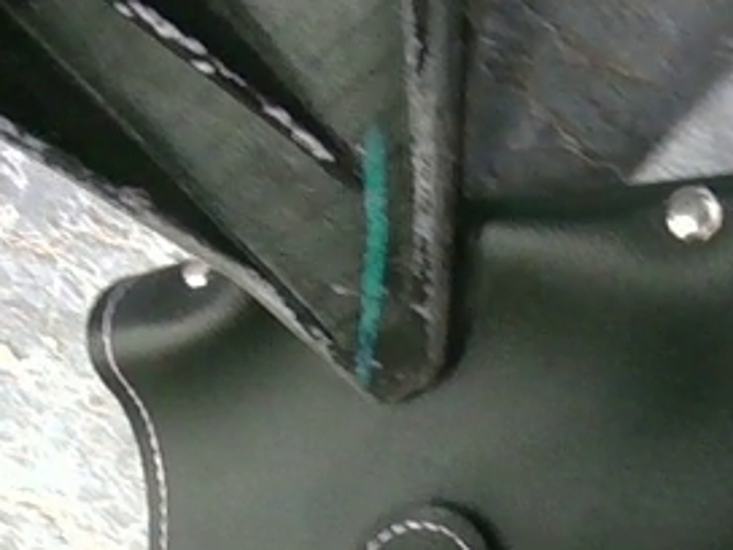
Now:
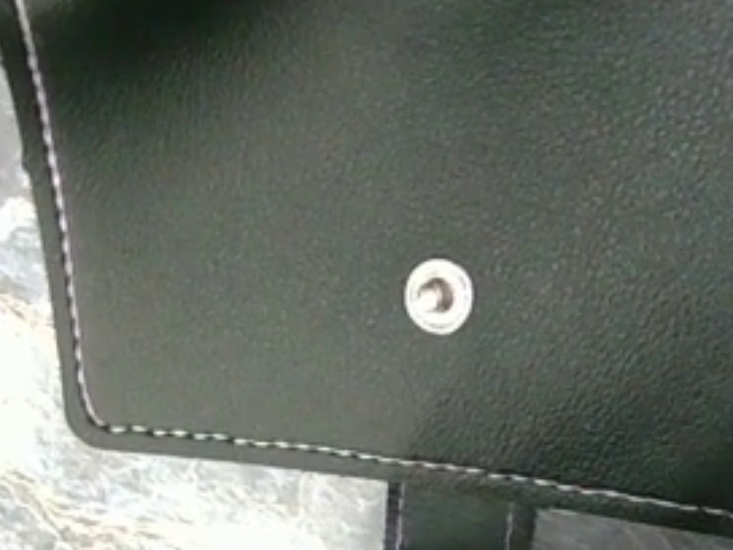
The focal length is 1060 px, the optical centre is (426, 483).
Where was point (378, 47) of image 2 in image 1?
moved
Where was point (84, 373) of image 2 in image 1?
moved
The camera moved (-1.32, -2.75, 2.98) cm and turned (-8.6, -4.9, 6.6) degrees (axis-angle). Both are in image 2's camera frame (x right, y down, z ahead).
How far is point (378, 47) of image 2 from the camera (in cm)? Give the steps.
Match in image 1: it moved, so can't triangulate
Depth by eye ≈ 11.8 cm
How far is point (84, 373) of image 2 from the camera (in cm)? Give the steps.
Match in image 1: it moved, so can't triangulate
Depth by eye ≈ 14.3 cm
